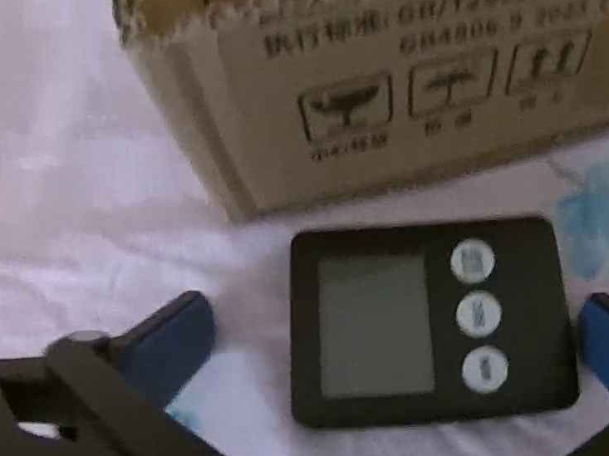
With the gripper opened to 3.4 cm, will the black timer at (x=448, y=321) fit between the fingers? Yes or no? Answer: No.
